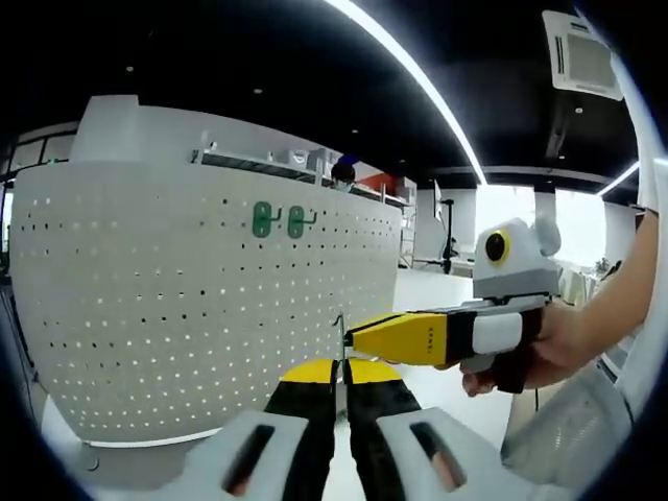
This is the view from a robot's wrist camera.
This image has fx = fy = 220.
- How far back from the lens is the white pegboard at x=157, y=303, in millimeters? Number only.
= 174
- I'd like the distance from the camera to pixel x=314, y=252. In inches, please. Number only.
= 13
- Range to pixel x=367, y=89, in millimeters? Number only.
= 2141
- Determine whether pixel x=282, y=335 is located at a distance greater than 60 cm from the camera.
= No.
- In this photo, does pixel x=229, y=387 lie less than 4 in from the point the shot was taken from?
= No.
